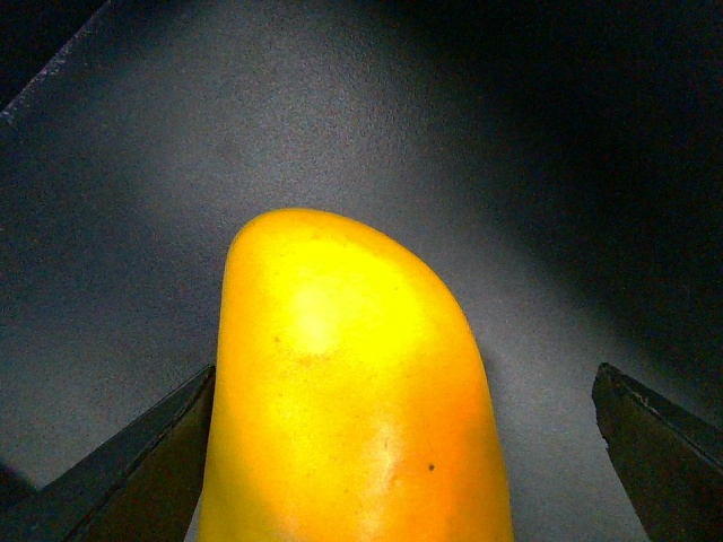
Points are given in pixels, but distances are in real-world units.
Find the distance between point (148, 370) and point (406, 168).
approx. 3.7 in
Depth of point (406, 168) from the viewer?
approx. 5.2 in
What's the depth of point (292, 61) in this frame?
approx. 5.2 in
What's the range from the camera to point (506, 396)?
approx. 4.9 in
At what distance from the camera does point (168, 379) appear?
approx. 5.0 in
